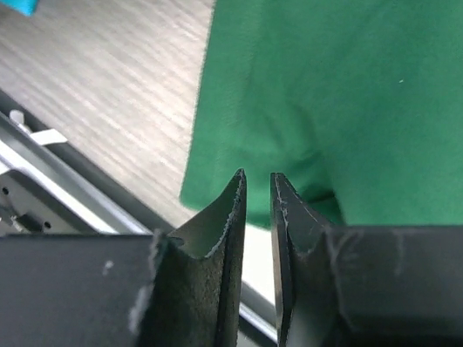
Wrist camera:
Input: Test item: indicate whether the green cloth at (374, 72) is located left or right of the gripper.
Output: right
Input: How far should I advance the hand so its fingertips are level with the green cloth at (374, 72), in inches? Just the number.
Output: 1.6
